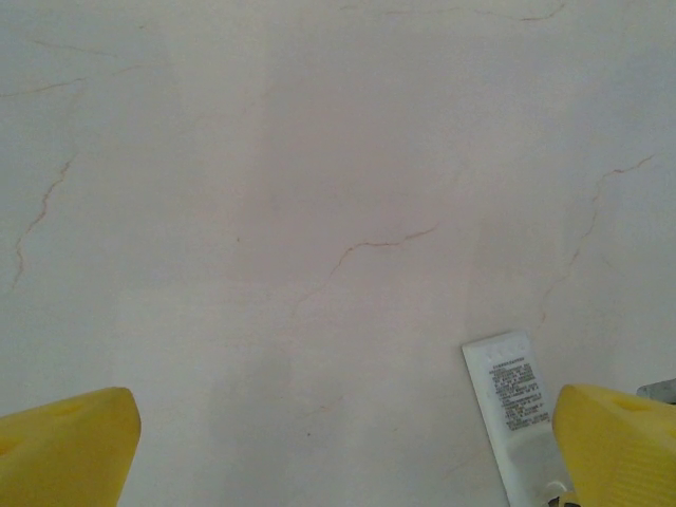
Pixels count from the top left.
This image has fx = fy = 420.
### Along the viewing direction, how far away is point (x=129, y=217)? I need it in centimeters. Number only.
28.9

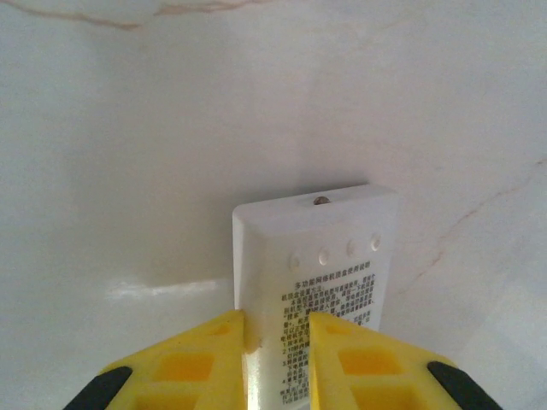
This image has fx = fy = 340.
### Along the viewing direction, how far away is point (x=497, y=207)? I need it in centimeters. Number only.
12.8

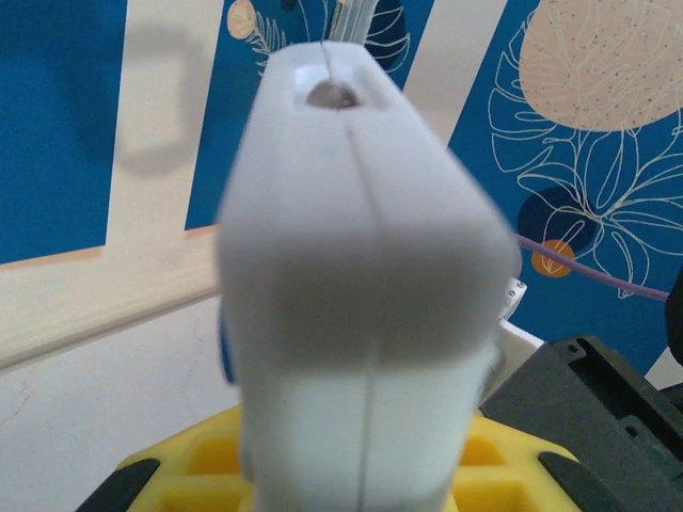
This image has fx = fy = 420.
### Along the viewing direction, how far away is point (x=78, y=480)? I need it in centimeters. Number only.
39.6

